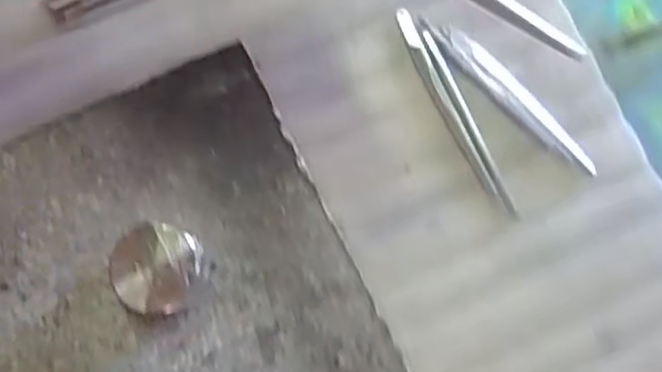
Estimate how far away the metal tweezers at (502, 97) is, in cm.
36.2
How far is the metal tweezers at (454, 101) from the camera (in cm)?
36.3
